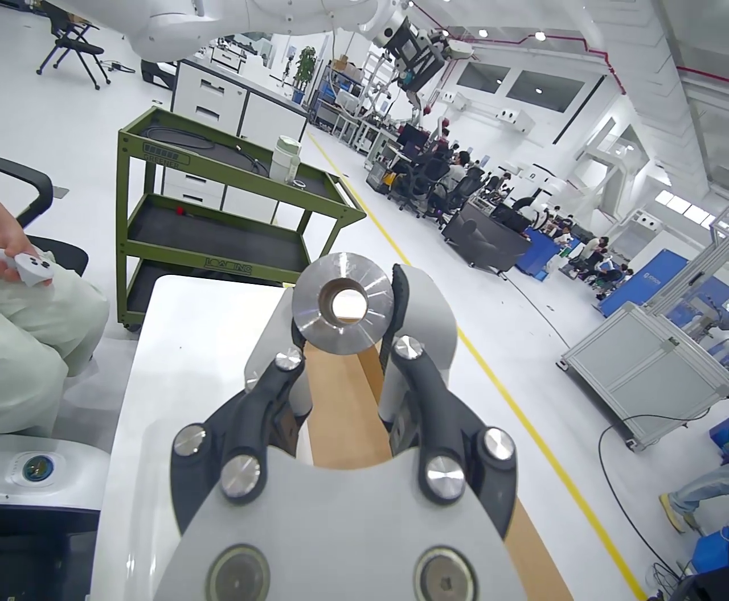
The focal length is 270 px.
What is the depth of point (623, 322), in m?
2.298
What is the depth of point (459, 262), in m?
3.739
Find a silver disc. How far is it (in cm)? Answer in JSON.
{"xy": [373, 282], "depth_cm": 10.8}
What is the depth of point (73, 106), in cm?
206.8
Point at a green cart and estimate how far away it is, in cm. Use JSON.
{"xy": [173, 237], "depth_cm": 95.4}
